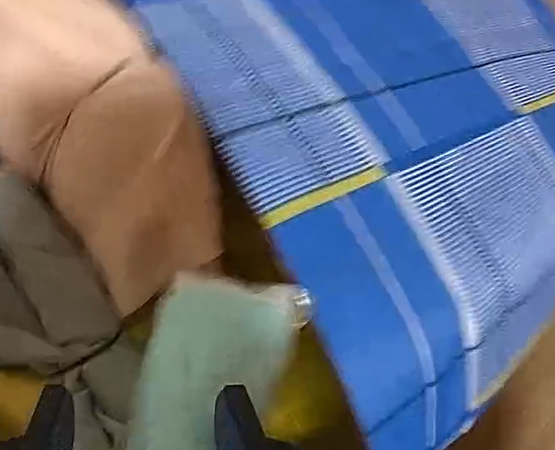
point 267,15/point 4,53 farther from lens: Point 267,15
point 437,82/point 359,229 closer to camera: Point 359,229
point 173,66 camera depth: 26.4 cm
